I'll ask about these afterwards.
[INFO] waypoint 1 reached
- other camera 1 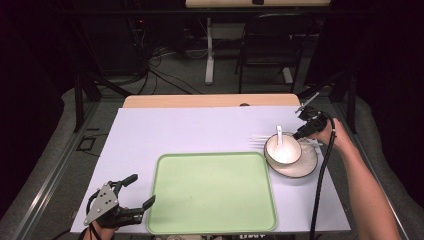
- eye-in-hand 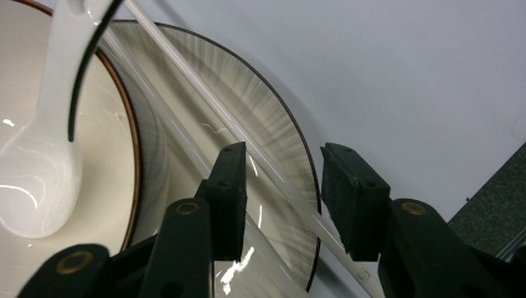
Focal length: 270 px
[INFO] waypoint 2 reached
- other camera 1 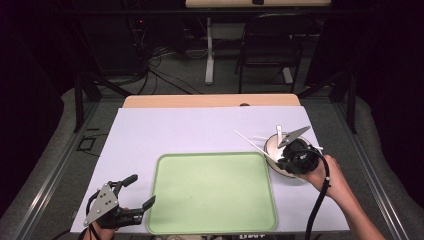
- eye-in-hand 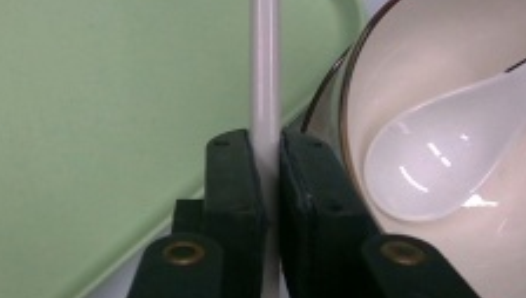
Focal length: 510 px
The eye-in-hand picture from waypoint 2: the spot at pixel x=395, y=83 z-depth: 8 in
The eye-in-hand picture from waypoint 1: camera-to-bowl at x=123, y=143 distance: 5 in
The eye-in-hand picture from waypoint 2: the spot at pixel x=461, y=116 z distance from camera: 8 in
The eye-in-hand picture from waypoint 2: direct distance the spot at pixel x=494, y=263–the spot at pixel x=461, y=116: 2 in
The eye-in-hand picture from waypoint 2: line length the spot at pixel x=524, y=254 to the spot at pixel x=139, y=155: 6 in
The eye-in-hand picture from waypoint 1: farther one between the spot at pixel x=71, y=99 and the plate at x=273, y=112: The plate at x=273, y=112
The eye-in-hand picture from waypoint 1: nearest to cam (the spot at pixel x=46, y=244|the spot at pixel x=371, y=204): The spot at pixel x=371, y=204
